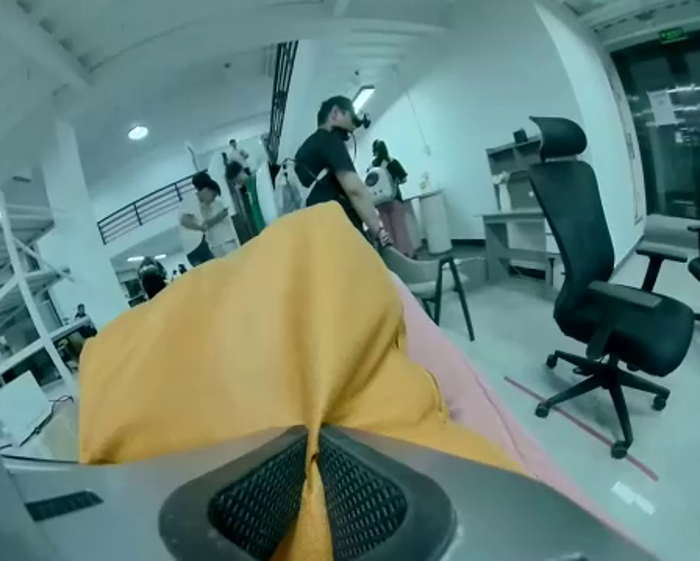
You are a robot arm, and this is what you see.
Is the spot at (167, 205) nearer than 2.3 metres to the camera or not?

Nope.

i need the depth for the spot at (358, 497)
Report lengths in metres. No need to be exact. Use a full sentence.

The camera is separated from the spot at (358, 497) by 0.07 metres.

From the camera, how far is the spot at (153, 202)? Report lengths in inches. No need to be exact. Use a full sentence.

The camera is separated from the spot at (153, 202) by 185 inches.

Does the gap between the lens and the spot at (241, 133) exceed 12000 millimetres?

Nope.

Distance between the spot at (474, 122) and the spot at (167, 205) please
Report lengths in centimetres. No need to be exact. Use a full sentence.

A string stretched from the spot at (474, 122) to the spot at (167, 205) would measure 641 centimetres.

